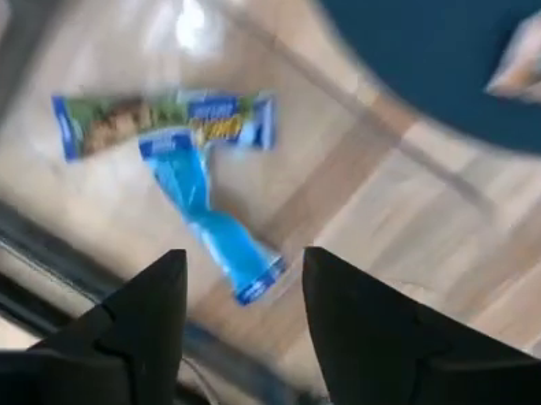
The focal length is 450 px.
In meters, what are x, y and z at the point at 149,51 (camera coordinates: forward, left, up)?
(0.267, 0.075, 0.094)

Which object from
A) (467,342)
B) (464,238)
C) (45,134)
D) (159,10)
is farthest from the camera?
(464,238)

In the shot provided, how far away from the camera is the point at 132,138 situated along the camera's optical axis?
0.263 metres

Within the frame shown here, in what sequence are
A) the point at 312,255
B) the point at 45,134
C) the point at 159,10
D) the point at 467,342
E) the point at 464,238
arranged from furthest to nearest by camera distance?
the point at 464,238
the point at 45,134
the point at 159,10
the point at 312,255
the point at 467,342

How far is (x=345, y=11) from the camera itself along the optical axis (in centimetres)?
26.7

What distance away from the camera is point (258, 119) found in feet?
0.912

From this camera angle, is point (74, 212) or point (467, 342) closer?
point (467, 342)

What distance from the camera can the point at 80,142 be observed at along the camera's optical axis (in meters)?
0.259

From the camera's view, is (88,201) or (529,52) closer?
(529,52)

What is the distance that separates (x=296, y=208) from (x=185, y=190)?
0.266 ft

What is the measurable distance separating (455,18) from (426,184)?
0.336 feet

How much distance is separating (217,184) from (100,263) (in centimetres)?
10.9

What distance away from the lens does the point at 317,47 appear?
10.77 inches

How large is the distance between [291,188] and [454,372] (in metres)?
0.251

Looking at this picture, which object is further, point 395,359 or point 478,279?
point 478,279

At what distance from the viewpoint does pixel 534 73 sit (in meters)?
0.278

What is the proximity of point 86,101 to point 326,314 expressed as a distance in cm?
21.7

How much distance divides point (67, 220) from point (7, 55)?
0.119m

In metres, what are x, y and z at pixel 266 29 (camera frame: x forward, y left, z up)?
(0.268, 0.003, 0.105)

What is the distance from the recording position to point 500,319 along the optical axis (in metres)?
0.351

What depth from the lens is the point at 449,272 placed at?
33.5 cm

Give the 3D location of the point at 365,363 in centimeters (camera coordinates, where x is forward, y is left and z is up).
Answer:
(7.7, -1.5, -2.7)

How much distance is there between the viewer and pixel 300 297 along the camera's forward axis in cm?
33.7
